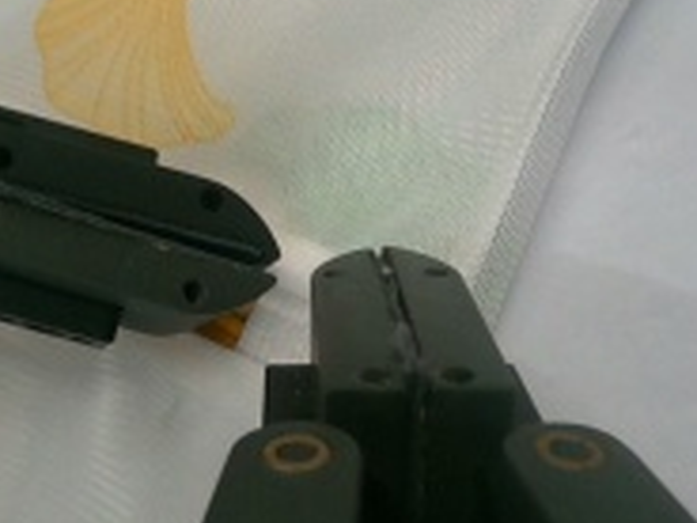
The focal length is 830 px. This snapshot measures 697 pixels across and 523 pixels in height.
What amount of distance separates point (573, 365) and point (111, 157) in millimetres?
64

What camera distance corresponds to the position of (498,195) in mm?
114

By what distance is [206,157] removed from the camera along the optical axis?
0.135 meters

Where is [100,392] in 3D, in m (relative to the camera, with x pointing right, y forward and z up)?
(-0.040, 0.130, -0.021)

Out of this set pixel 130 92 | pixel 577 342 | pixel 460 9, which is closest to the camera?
pixel 577 342

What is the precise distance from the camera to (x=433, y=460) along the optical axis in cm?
7.1

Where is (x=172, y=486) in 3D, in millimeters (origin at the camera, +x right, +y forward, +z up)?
(-26, 120, -33)

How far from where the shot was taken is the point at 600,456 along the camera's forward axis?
66mm

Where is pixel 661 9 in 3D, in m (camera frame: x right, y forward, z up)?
(0.043, 0.115, 0.034)

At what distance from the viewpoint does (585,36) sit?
117mm

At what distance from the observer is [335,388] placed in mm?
72

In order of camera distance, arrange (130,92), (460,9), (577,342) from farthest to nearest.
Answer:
(130,92)
(460,9)
(577,342)

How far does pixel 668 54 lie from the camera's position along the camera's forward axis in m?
0.113

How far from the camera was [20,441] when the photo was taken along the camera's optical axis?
134 mm

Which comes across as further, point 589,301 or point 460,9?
point 460,9

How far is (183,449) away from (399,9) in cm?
7.6

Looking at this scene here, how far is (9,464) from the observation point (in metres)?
0.133

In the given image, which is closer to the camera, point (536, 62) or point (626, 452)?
point (626, 452)

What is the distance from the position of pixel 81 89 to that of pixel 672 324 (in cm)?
11.0

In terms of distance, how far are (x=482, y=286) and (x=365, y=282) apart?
0.082 feet

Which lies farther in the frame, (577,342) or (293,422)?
(577,342)
